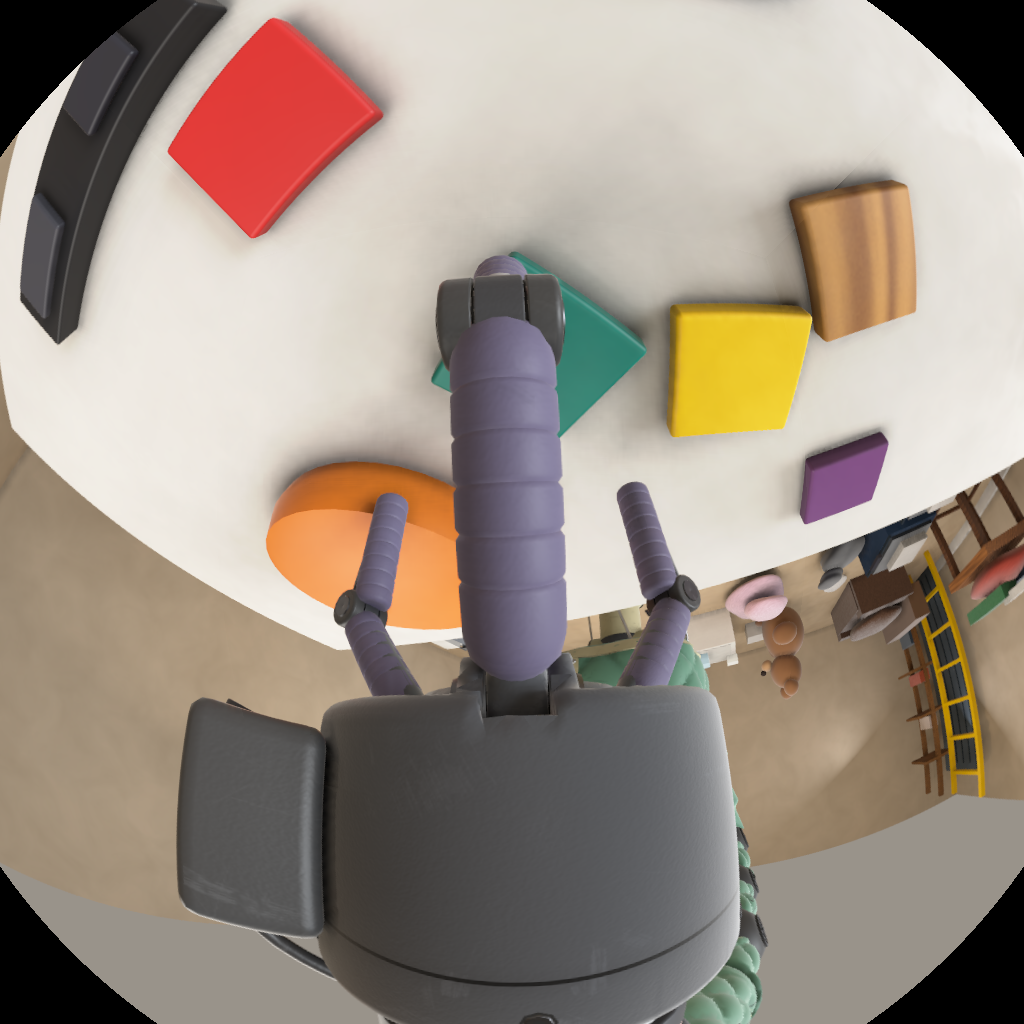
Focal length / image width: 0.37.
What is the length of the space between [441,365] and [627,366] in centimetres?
6.4

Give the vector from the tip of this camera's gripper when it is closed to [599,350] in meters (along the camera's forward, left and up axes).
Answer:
(-0.017, -0.030, 0.028)

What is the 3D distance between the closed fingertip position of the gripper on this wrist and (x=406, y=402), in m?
0.05

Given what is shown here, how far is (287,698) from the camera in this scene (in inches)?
80.12

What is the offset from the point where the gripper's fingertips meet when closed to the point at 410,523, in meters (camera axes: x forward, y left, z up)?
(0.030, 0.044, -0.030)

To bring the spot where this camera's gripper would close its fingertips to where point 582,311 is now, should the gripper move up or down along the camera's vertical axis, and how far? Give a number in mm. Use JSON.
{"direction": "up", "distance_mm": 36}

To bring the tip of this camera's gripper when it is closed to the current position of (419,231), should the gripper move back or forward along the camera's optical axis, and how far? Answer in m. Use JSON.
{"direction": "back", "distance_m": 0.040}

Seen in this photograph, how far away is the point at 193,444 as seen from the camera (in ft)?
0.53

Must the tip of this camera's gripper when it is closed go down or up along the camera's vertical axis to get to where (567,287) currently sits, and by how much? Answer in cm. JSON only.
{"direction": "up", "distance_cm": 4.3}

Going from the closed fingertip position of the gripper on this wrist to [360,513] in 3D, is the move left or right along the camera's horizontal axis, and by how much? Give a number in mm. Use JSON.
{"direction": "left", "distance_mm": 66}

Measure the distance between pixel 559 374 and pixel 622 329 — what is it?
2.7 cm

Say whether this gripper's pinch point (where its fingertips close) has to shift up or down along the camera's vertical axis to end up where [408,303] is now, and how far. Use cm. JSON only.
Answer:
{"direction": "up", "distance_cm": 4.5}

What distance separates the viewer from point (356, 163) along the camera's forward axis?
7.0 centimetres

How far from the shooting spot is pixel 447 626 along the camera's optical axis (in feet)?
0.81

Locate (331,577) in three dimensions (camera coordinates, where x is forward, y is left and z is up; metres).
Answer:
(0.200, 0.105, -0.038)

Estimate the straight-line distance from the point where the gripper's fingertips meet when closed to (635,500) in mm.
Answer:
54

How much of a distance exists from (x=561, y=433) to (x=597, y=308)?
52 millimetres

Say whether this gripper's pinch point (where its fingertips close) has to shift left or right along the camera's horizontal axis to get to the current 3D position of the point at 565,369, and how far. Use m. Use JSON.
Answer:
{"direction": "right", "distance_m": 0.019}

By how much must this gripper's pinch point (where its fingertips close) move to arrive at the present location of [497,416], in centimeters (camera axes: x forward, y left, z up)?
(-9.0, 0.1, -1.5)

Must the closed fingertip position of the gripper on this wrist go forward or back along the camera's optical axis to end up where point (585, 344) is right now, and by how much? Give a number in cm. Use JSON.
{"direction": "back", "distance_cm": 1.9}
